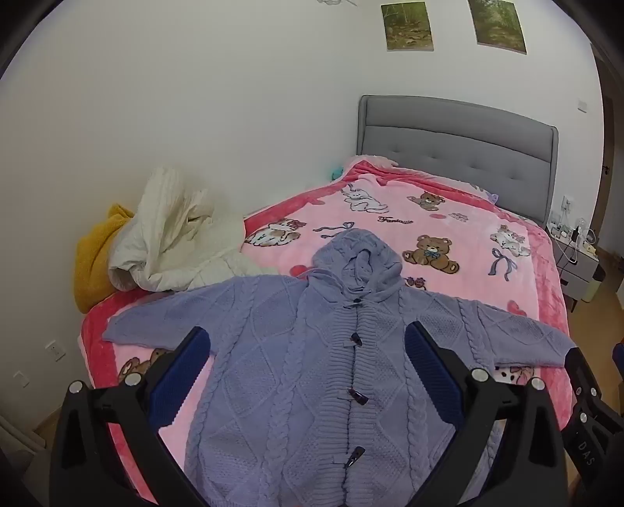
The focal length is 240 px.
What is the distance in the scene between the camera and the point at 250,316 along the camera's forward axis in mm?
506

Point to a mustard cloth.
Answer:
(93, 257)

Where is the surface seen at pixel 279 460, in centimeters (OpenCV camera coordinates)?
(-4.5, 29.9, 26.8)

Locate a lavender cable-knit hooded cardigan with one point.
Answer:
(296,362)

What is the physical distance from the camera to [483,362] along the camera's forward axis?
0.337 meters

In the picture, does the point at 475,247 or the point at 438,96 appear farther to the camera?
the point at 438,96

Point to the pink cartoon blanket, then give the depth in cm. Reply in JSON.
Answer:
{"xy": [448, 233], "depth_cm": 84.0}

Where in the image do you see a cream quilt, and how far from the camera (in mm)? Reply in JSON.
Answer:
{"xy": [175, 233], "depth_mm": 741}

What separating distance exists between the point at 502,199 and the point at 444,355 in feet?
5.523

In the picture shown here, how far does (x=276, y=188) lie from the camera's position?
1.389 meters

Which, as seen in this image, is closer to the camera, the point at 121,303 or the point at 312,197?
the point at 121,303

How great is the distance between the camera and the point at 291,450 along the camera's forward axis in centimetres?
28.4

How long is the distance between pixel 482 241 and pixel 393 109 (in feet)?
4.493

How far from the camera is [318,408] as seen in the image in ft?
1.118

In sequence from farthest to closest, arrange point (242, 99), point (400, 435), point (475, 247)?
1. point (242, 99)
2. point (475, 247)
3. point (400, 435)

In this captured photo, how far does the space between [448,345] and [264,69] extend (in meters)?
1.446

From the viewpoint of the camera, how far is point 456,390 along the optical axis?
6.0cm

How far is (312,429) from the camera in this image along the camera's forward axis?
30.8 cm

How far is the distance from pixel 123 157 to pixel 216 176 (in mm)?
484

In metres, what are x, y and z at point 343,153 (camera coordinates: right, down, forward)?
(0.275, -0.871, 1.766)

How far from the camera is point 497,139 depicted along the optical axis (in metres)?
1.076
